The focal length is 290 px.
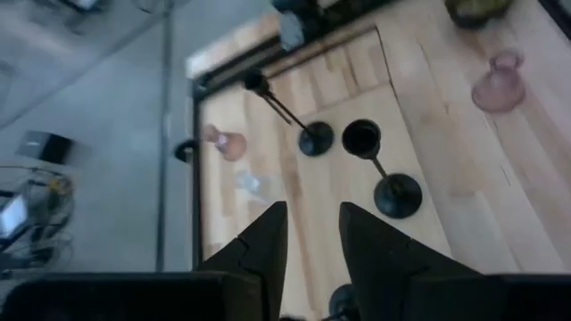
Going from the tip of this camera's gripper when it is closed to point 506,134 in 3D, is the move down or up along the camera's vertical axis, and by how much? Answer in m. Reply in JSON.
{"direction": "up", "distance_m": 0.062}

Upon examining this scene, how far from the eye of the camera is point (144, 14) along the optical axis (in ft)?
10.198

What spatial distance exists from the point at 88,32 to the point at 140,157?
2498 millimetres

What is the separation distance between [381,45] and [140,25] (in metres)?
3.295

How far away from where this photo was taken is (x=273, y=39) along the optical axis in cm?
72.2

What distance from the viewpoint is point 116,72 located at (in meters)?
2.978

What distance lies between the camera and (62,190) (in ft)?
9.074

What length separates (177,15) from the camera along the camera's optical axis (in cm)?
277.3

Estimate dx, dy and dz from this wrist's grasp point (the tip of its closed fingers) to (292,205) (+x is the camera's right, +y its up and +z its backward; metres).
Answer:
(-0.003, -0.065, -0.456)

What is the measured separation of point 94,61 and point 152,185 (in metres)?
2.178

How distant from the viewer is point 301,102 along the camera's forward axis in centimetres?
63.3

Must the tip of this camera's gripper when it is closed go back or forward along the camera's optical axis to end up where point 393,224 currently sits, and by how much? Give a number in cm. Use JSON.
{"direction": "forward", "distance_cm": 31.6}

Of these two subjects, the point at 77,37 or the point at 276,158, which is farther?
the point at 77,37

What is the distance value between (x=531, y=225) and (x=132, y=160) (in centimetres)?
254.4

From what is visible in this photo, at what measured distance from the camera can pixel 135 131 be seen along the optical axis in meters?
2.470

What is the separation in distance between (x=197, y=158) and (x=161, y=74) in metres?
2.199

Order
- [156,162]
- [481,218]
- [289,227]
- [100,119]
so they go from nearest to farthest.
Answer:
[481,218] → [289,227] → [156,162] → [100,119]

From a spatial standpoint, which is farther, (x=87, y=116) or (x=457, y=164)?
(x=87, y=116)

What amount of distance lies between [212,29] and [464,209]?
2.484 meters

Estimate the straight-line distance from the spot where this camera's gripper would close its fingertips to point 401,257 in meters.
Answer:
0.048

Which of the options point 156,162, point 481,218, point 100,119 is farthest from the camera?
point 100,119

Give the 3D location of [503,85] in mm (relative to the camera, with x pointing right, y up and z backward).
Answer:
(343, 123, -454)

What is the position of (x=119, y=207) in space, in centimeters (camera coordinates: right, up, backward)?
(-132.3, -35.3, -225.1)

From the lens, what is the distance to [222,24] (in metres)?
2.374

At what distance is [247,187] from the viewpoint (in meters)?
0.629

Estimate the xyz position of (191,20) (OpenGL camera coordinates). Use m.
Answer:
(-0.889, 1.298, -2.626)
